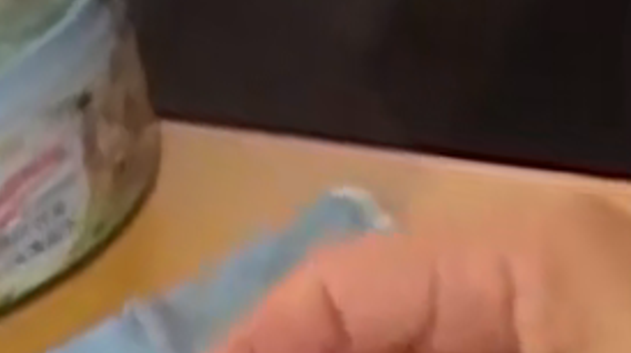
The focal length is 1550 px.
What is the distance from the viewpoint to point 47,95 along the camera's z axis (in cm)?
44.6

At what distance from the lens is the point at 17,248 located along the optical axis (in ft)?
1.470

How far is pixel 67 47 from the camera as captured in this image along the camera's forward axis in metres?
0.449

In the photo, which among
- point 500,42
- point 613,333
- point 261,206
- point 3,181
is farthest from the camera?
point 500,42

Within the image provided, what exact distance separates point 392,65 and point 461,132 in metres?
0.064

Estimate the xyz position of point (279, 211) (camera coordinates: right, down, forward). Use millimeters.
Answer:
(-12, 12, 532)

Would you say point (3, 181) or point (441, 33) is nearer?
point (3, 181)

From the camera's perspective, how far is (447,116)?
87.5 cm

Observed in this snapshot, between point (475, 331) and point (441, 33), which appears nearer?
point (475, 331)

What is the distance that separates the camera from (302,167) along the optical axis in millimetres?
518

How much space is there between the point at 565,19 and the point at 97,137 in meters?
0.361

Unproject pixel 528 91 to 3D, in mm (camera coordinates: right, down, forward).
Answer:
(111, -45, 830)

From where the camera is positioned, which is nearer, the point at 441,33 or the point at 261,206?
the point at 261,206

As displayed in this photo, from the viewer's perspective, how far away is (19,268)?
17.67 inches

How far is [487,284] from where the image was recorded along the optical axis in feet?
0.941

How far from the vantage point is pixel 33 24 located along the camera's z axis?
582 mm

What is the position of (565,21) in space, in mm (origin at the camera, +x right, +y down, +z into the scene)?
(121, -75, 772)

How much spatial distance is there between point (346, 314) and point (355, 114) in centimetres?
60.6

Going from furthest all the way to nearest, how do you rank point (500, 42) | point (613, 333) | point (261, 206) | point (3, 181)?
point (500, 42) > point (261, 206) > point (3, 181) > point (613, 333)

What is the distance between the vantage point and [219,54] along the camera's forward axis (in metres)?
0.883

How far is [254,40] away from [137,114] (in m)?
0.369

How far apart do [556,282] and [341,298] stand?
40mm

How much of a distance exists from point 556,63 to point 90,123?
0.391 meters
